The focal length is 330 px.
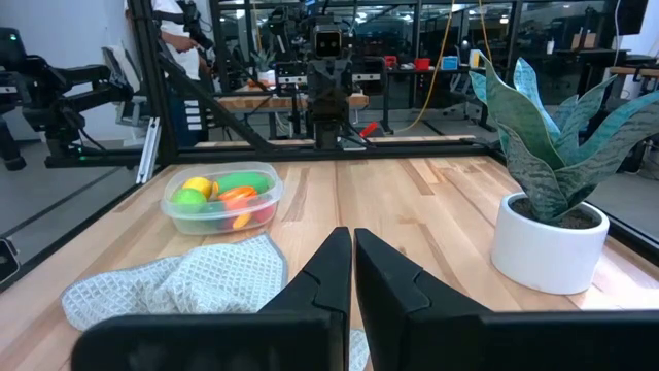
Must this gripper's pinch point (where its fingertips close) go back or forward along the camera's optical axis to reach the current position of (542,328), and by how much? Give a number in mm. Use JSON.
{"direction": "back", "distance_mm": 75}

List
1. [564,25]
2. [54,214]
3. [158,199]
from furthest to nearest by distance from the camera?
[564,25]
[54,214]
[158,199]

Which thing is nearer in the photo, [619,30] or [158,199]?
[158,199]

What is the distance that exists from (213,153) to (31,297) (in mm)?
468

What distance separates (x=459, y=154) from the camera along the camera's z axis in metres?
0.755

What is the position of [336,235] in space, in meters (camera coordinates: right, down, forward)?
(0.002, 0.015, 0.097)

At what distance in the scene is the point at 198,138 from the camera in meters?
1.860

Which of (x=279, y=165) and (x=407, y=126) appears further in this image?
(x=407, y=126)

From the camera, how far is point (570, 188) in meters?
0.307

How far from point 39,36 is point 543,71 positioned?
5788 millimetres

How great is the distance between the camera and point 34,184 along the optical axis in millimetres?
2998

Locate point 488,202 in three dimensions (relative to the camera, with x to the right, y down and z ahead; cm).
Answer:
(25.6, 2.8, 53.7)

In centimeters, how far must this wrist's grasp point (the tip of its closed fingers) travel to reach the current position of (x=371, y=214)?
40.5

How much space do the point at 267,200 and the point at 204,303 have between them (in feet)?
0.760

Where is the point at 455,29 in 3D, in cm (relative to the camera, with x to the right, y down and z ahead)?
(165.3, -201.7, 434.6)

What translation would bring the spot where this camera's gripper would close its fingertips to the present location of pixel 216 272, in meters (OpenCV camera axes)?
(-0.123, 0.070, 0.229)

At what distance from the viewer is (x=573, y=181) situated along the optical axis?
302mm

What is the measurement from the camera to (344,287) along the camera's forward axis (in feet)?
0.225

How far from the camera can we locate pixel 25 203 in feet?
8.686

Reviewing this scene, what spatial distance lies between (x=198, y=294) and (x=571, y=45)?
4837 mm

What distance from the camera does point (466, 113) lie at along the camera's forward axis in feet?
16.392

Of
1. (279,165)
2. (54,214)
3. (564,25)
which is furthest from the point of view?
(564,25)

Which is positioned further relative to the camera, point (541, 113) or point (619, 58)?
point (619, 58)

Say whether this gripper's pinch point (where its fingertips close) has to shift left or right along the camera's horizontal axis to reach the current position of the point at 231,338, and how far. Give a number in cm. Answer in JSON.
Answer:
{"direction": "left", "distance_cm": 2.1}

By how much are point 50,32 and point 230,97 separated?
311.6 centimetres

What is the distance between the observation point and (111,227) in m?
0.490

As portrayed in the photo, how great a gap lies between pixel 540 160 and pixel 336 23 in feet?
1.416
